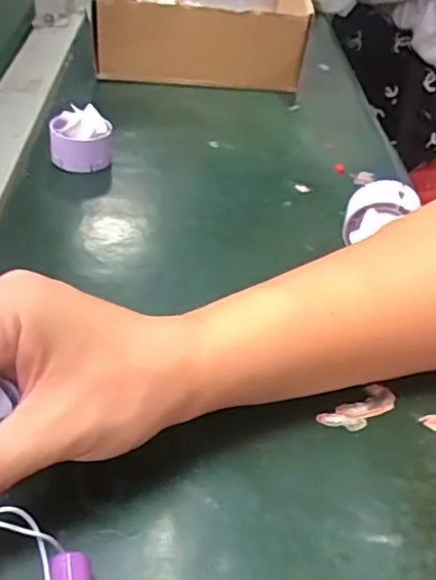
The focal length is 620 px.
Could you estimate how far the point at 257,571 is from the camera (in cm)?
23.6

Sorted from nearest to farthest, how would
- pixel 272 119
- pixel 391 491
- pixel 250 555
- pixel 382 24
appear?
pixel 250 555
pixel 391 491
pixel 272 119
pixel 382 24

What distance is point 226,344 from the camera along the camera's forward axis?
0.857ft

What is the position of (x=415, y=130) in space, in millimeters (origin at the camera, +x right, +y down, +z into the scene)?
(320, -259, 1060)

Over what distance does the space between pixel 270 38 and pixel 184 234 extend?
26.0cm

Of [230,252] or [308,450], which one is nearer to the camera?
[308,450]

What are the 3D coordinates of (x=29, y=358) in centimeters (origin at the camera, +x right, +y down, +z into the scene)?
(-6.8, 2.5, 21.8)

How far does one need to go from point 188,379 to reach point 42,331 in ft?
0.21

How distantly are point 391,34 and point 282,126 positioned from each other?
1.842ft

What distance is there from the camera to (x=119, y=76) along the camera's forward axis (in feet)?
1.93

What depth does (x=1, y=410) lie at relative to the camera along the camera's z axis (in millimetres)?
250

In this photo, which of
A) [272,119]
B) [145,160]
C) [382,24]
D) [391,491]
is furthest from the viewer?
[382,24]

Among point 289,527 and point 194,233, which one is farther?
point 194,233

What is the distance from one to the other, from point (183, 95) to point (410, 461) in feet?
1.38

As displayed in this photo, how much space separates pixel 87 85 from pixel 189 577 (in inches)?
19.14

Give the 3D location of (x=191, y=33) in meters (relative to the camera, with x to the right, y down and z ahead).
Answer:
(-0.025, -0.227, 0.567)

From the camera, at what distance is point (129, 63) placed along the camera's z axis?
1.901ft

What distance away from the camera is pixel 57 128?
456 mm

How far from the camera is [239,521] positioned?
252 millimetres

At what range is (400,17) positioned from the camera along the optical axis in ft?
3.22

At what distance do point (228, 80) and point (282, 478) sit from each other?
43.6cm

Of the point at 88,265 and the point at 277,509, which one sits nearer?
the point at 277,509

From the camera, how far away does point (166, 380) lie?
0.24 meters
